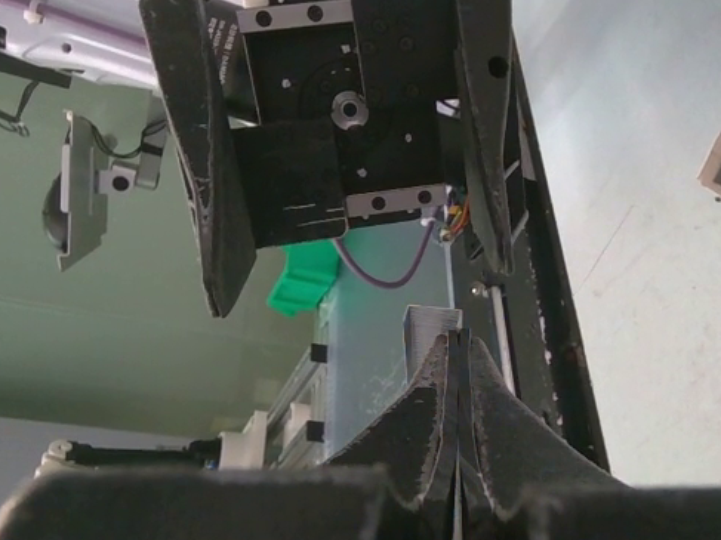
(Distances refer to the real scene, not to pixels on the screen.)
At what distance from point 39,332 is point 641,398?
5.989 ft

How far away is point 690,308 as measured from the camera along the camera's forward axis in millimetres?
322

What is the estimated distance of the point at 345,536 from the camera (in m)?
0.032

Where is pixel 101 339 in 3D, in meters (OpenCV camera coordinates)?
(-0.699, 0.192, 1.886)

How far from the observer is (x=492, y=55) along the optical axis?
0.229m

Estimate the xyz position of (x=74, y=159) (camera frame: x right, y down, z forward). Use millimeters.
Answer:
(-349, -138, 859)

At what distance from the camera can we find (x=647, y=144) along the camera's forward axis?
1.261 ft

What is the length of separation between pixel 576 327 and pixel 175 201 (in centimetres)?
130.6

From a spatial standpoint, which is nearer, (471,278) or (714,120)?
(714,120)

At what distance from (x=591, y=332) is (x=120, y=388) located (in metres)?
1.878

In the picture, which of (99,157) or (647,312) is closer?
(647,312)

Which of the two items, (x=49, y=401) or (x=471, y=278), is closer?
(x=471, y=278)

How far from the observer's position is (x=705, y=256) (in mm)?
318

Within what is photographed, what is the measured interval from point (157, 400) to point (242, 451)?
104.4 cm

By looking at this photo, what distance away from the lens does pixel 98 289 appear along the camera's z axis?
5.758 ft

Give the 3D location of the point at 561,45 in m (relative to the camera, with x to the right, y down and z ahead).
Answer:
(0.168, -0.188, 0.514)

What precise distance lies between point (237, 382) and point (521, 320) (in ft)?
5.451

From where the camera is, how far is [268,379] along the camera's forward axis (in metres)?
2.038

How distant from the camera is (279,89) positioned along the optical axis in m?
0.264

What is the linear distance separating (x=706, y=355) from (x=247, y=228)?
0.766 ft

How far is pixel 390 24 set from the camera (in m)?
0.247

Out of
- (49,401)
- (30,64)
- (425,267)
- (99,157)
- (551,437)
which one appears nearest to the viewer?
(551,437)

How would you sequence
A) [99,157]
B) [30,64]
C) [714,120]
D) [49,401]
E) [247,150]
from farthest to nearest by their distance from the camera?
[49,401], [99,157], [30,64], [714,120], [247,150]
